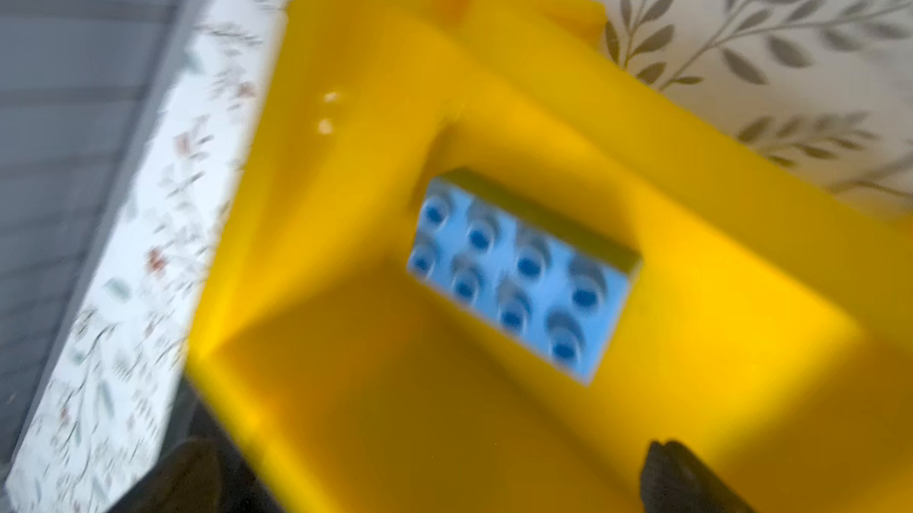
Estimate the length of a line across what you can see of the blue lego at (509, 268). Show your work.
Physical size: about 6.1 cm
Endpoints: (418, 223), (616, 321)
Size in the image = sqrt((616 - 418)^2 + (321 - 223)^2) = 221 px
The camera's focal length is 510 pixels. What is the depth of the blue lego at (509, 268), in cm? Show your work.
Depth = focal length * physical size / size in the image = 510 * 6.1 / 221 = 14.1 cm
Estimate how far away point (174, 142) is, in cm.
26.7
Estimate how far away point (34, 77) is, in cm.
25.9
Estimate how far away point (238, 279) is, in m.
0.124
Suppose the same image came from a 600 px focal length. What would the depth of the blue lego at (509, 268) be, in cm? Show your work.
Depth = focal length * physical size / size in the image = 600 * 6.1 / 221 = 16.6 cm
